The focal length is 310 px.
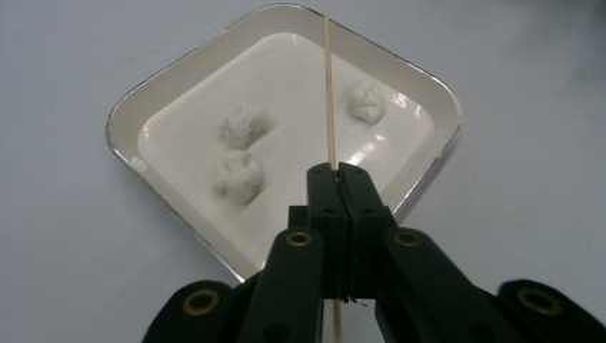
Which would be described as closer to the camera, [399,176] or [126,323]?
[126,323]

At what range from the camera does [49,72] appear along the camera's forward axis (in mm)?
203

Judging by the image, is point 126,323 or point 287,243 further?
point 126,323

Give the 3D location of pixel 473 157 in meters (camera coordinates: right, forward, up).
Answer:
(0.096, 0.174, 0.008)

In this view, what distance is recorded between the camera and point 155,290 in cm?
13.9

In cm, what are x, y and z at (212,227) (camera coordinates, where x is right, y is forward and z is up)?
(-4.4, 15.0, -2.7)

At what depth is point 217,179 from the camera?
0.497 ft

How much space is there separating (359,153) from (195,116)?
0.099 metres

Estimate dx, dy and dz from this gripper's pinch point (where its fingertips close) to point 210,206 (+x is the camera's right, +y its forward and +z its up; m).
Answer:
(-0.056, 0.043, -0.010)

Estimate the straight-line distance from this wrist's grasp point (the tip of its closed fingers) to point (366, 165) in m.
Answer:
0.062

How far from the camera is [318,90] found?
0.637ft

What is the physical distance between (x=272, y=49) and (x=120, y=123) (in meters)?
0.107

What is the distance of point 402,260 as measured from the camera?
0.211 ft

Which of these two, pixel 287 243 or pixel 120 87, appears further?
pixel 120 87

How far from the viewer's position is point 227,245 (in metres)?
0.145

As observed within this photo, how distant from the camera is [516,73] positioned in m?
0.207

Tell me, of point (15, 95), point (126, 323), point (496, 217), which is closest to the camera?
point (126, 323)

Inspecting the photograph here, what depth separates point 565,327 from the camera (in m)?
0.051

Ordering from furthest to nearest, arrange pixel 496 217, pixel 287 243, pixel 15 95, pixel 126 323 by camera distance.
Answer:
pixel 15 95, pixel 496 217, pixel 126 323, pixel 287 243

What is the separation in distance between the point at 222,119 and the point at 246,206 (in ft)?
0.191

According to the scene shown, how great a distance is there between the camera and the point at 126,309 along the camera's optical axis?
0.443 ft

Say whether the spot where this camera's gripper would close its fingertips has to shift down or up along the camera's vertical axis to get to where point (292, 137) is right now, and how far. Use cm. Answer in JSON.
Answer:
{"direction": "up", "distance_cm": 2.7}

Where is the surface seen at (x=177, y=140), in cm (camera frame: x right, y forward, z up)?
(-7.1, 17.6, 1.8)

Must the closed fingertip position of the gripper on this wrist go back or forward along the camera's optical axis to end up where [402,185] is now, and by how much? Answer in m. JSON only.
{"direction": "forward", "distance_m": 0.050}

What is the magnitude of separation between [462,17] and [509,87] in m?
0.073

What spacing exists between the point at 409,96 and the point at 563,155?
0.092 m

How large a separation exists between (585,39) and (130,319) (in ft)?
1.091
